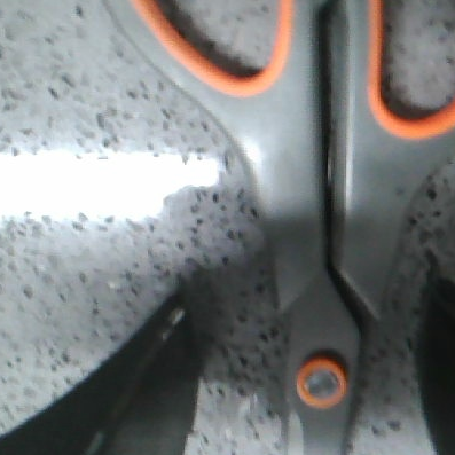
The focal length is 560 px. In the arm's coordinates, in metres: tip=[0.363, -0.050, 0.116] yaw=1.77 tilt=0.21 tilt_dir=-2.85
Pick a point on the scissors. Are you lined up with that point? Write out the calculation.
Scissors: at (337, 164)
Going straight down, the gripper lands at: (307, 332)
Error right in the image: about 0.007 m
Error up in the image: about 0.036 m
Image right, in the arm's axes = (cos(yaw), sin(yaw)) = (cos(1.77), sin(1.77)) = (-0.198, 0.980)
Image up, in the arm's axes = (-sin(yaw), cos(yaw)) = (-0.980, -0.198)
Move = error right * image right + error up * image up = 0.007 * (-0.198, 0.980) + 0.036 * (-0.980, -0.198) = (-0.037, 0.000) m
Goal = tip + move = (0.363, -0.050) + (-0.037, 0.000) = (0.326, -0.050) m
Distance to move = sqrt((-0.037)^2 + 0.000^2) = 0.037 m
Lined up (within 0.02 m)? 0.037 >= 0.02, so no
